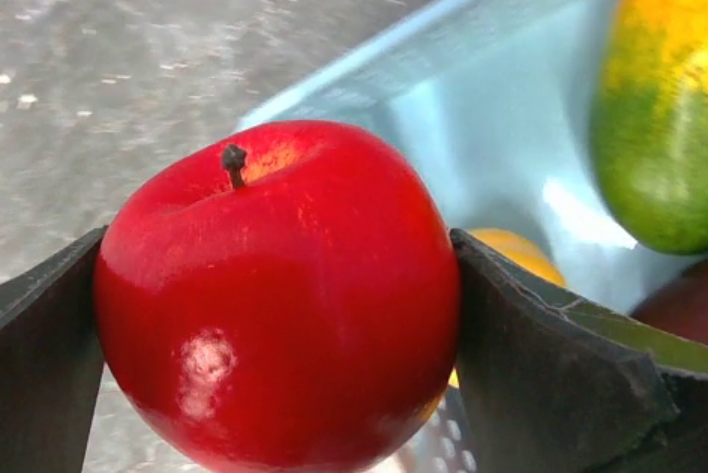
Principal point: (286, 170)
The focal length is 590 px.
Query: Where is the green-yellow mango located with respect to the camera? Answer as x, y, z in metres, with axes x right, y down, z forward.
Result: (0.128, -0.024, 0.186)
Query: Tell me the coordinates of the red apple in the camera's frame of reference, where the axes are x right, y down, z forward, in metres.
Result: (-0.001, 0.021, 0.097)
